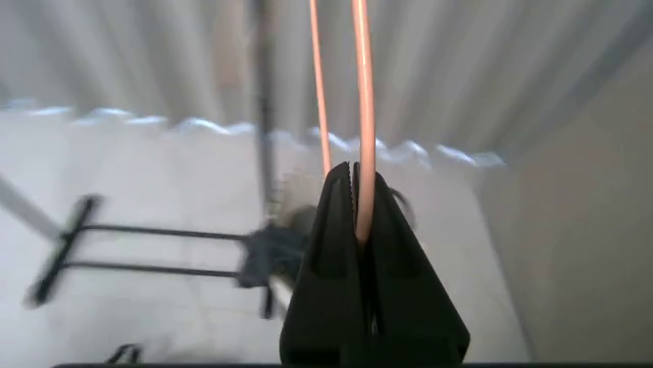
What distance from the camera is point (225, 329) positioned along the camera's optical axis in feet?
3.423

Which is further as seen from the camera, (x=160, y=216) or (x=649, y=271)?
(x=160, y=216)

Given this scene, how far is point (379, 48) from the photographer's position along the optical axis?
1123mm

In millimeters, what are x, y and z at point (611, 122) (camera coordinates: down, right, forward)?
(-179, 817, 921)

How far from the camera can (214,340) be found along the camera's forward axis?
102.1 centimetres

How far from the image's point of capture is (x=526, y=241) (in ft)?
3.796

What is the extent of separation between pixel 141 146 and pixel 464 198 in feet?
4.656

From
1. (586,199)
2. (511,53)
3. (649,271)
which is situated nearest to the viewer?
(649,271)

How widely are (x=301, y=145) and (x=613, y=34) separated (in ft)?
3.853

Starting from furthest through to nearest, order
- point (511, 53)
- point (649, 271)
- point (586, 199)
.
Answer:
point (511, 53) > point (586, 199) > point (649, 271)

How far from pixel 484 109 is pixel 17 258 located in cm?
177.7

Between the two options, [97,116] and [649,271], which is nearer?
[649,271]

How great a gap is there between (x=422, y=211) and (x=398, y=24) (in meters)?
0.723

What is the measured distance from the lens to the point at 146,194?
4.201 feet

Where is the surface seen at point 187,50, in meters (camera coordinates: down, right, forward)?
(-0.497, -0.506, 1.207)

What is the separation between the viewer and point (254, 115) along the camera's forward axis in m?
1.409

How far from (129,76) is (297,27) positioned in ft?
2.435

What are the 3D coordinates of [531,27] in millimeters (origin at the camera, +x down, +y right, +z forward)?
(-506, 663, 1040)

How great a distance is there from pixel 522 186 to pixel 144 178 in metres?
1.472

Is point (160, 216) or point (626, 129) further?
point (160, 216)

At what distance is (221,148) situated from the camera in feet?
4.738

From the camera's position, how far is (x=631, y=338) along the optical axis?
79.8 cm

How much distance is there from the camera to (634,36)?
1040 millimetres
